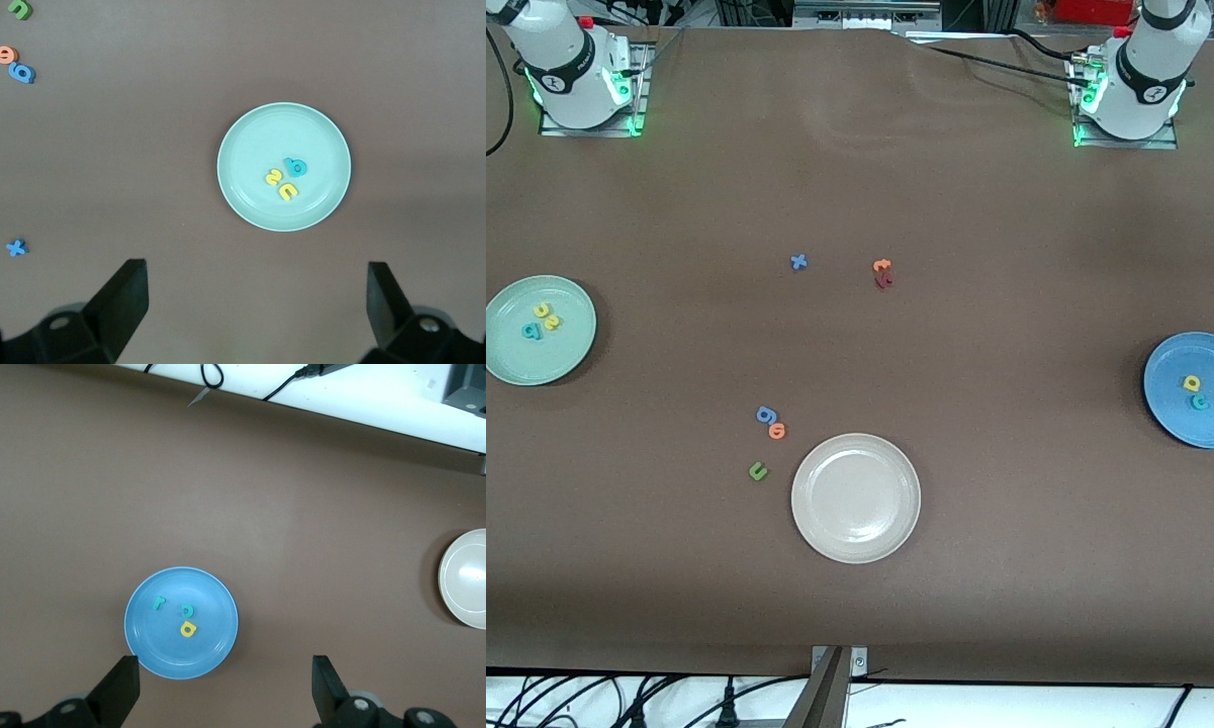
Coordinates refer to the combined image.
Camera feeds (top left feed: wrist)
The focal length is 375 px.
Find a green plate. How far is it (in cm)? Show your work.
Location: (254, 160)
Edge pixels: (216, 167), (351, 167)
Span in the image = 351 - 216 = 135 px
Actual span ≈ 20.0 cm
Distance = focal length · actual span / span in the image = 375 · 20.0 / 135 = 55.6 cm
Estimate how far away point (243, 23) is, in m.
0.545
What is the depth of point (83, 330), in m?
0.105
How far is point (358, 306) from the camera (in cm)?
62.0
